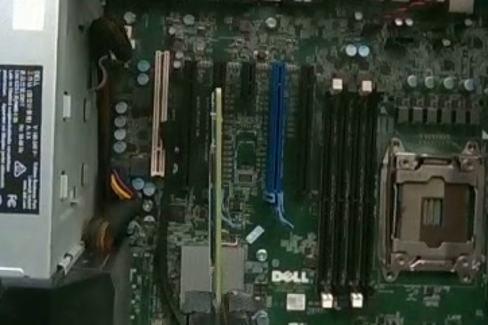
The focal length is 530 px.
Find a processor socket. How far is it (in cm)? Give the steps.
Location: (433, 194)
Endpoints: (430, 271), (433, 155)
Span in the image = √((433 - 430)² + (271 - 155)²) = 116 px
Physical span ≈ 8.2 cm
Distance from the camera = focal length × physical span / span in the image = 530 × 8.2 / 116 = 37.5 cm
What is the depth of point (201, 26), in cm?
37.7
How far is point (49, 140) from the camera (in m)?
0.230
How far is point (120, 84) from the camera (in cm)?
37.6
